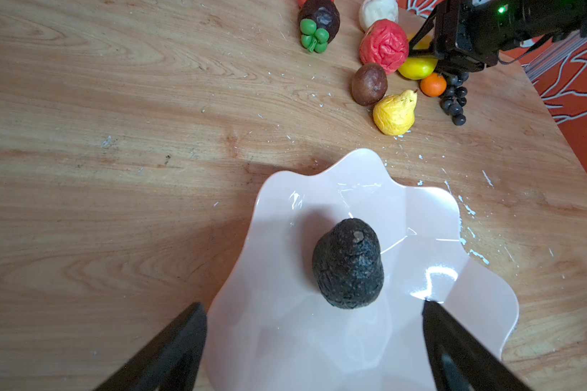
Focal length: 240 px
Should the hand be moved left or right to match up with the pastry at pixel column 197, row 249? The camera can't see the pastry from here.
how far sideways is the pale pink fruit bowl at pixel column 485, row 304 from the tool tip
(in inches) right: 6.3 inches
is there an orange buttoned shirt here nope
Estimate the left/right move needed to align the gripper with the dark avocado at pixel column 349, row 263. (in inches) right: 1.0 inches
